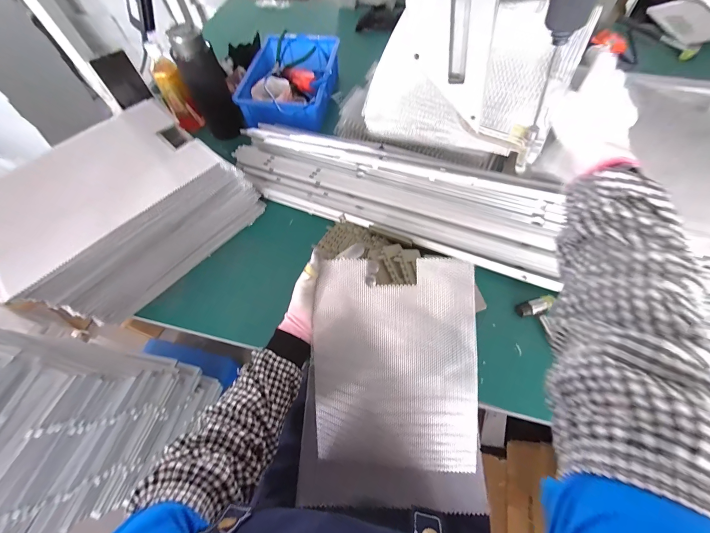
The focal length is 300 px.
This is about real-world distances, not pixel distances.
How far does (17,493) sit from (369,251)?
1.942 ft

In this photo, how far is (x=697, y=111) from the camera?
526mm

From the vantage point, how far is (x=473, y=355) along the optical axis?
45.4 cm

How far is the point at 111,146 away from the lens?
57.0 centimetres

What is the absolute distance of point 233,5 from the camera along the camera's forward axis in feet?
3.636

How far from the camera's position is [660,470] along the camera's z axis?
7.30 inches

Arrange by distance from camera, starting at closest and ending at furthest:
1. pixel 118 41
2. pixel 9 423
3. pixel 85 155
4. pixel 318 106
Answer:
pixel 9 423
pixel 85 155
pixel 318 106
pixel 118 41

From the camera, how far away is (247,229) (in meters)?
0.643

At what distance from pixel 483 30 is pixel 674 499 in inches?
12.83

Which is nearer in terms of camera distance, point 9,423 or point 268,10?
point 9,423

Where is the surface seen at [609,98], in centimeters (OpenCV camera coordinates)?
(29.4, -19.4, 34.8)

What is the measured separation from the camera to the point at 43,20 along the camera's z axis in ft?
1.738

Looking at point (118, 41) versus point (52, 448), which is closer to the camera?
point (52, 448)

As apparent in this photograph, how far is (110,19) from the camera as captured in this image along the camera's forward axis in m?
1.647

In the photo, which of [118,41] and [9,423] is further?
[118,41]

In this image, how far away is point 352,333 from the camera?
0.487 metres

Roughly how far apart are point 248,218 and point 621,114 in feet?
2.001

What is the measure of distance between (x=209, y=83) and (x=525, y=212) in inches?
28.64

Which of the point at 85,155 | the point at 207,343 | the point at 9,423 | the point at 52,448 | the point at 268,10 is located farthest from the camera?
the point at 207,343

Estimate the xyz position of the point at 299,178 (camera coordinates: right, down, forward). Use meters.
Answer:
(-0.117, -0.185, 0.642)

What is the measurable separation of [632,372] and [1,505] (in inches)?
27.64

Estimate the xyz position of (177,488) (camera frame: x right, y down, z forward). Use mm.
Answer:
(-184, 231, 314)

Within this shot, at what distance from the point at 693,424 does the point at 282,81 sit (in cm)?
85.7
